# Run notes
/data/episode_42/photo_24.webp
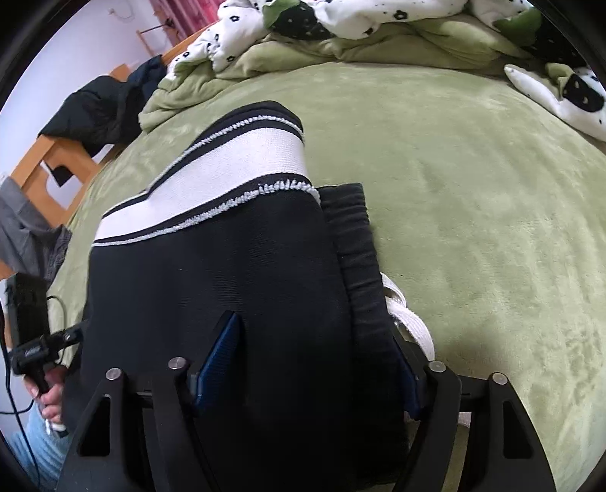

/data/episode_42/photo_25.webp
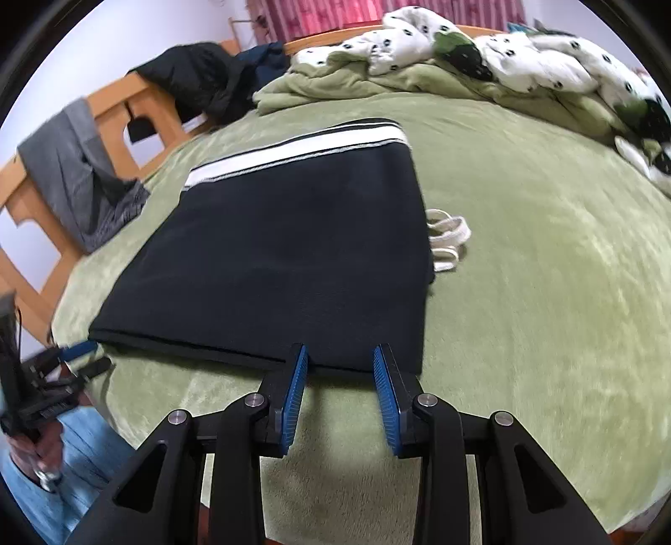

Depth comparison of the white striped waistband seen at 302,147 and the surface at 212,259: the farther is the white striped waistband seen at 302,147.
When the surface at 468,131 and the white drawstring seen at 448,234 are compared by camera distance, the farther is the surface at 468,131.
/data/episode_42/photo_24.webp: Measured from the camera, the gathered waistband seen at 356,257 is 12.6 cm away.
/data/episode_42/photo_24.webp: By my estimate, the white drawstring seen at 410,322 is 10.5 cm from the camera.
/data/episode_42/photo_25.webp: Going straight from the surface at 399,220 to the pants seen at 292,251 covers 7.2 cm.
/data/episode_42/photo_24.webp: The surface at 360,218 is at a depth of 14.2 cm.
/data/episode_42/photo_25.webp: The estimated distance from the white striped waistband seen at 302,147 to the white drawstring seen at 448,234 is 17.5 cm.
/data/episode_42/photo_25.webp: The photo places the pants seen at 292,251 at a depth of 16.7 cm.
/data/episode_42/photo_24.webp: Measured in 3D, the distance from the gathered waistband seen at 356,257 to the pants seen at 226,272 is 7.9 cm.
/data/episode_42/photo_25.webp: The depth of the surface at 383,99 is 53.0 cm.
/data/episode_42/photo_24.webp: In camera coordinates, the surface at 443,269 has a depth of 12.1 cm.
